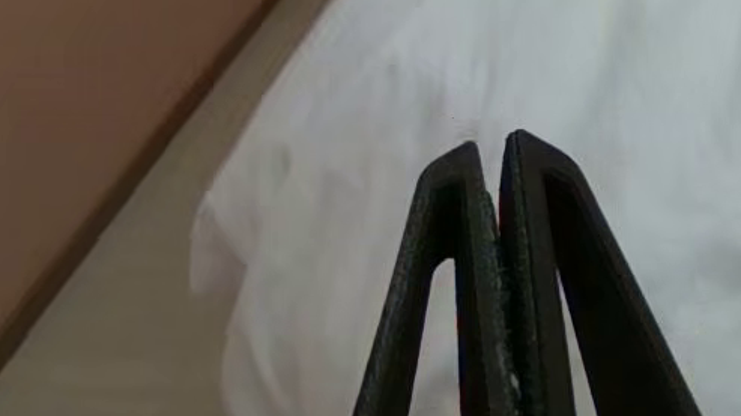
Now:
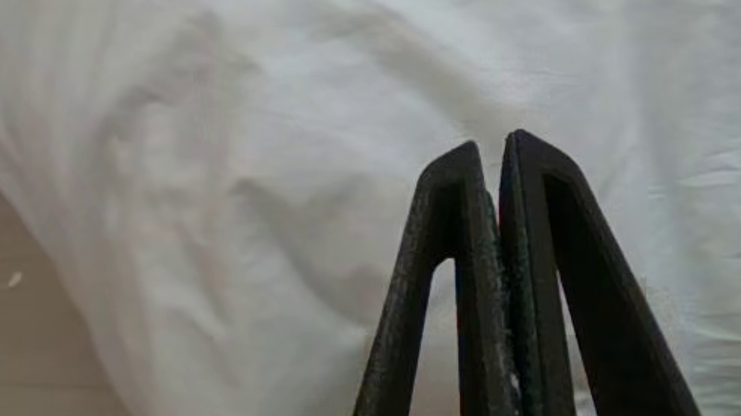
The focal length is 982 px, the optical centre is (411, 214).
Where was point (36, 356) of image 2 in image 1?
out of view
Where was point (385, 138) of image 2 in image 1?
out of view
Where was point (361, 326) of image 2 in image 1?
out of view
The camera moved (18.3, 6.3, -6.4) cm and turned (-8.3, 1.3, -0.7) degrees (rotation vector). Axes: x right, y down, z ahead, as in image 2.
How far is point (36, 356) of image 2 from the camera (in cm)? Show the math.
Match in image 1: out of view, so can't triangulate
Estimated depth ≈ 105.9 cm
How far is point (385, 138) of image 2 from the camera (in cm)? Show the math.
Match in image 1: out of view, so can't triangulate
Estimated depth ≈ 51.3 cm
